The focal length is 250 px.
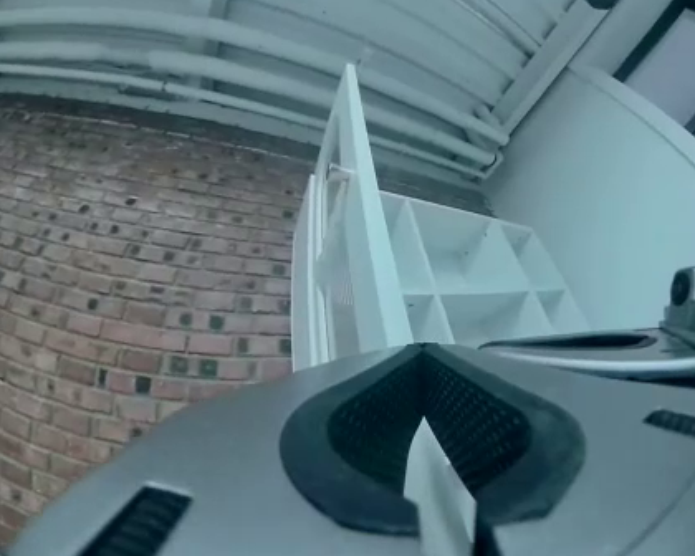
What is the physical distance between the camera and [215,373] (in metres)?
0.625

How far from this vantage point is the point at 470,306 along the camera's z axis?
0.686 metres

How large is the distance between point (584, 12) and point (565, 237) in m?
1.404

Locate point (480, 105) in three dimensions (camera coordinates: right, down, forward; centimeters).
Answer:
(85.5, -115.9, 125.1)

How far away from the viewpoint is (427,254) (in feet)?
3.153

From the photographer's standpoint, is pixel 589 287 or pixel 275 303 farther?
pixel 589 287

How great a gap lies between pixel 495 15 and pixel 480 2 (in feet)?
0.422

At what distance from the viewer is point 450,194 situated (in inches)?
54.50

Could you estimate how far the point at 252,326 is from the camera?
0.710 m

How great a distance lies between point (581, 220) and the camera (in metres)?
0.876

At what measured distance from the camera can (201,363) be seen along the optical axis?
0.624m

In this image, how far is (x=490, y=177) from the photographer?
1469 millimetres

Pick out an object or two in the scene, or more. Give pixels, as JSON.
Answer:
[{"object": "door", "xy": [348, 224]}]

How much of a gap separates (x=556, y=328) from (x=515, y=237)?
0.426 metres

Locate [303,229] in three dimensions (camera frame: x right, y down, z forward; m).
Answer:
(-0.107, -0.114, 0.607)

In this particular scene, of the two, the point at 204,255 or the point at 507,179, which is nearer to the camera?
the point at 204,255

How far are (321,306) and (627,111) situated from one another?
5.160 feet

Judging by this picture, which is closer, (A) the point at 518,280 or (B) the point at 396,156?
(A) the point at 518,280
